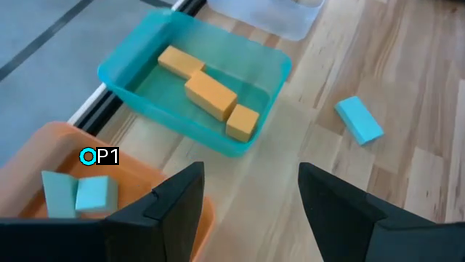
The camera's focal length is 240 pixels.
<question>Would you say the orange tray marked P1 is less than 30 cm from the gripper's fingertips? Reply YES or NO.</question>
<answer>YES.</answer>
